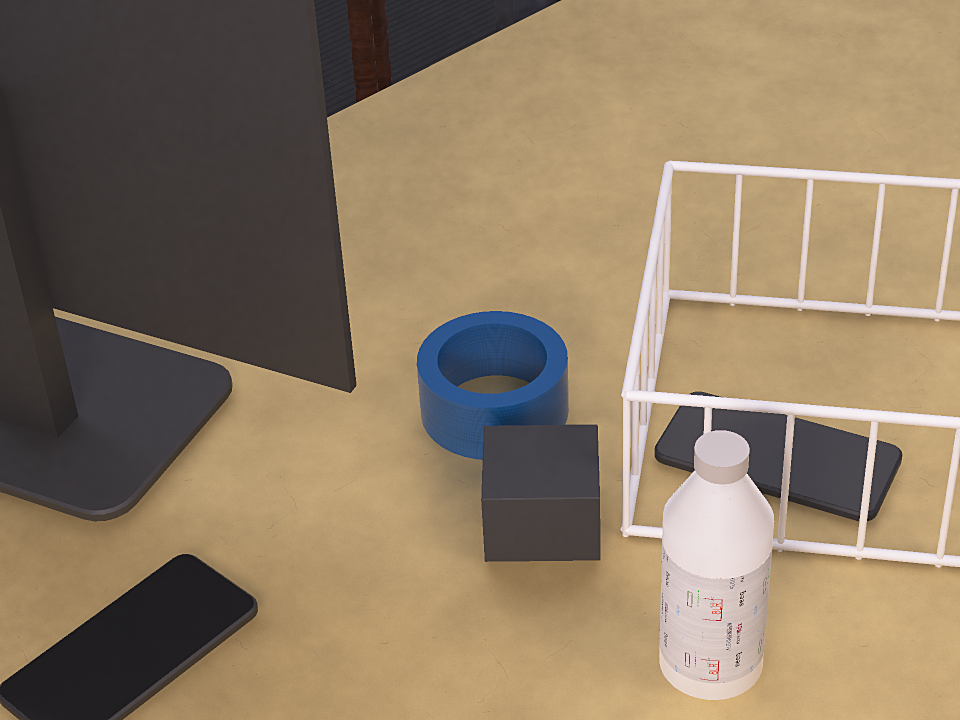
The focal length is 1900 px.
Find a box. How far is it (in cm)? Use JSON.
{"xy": [541, 493], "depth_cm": 119.2}
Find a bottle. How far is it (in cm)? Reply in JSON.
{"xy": [715, 573], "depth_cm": 106.2}
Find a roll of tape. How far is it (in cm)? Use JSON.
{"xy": [490, 356], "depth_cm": 135.9}
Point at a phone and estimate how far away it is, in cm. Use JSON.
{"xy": [814, 458], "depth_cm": 127.7}
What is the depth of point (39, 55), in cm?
113.8
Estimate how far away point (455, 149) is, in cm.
160.0
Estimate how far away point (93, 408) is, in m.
1.346
